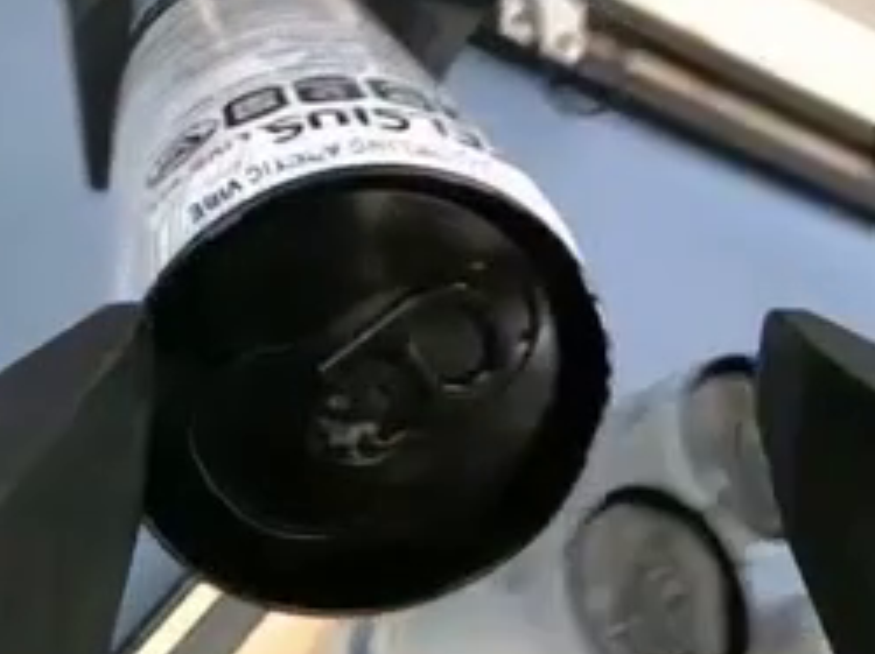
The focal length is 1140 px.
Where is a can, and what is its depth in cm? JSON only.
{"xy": [358, 278], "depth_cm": 11.9}
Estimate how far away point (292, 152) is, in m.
0.12
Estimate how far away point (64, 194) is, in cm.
48.4
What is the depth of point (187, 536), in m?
0.12
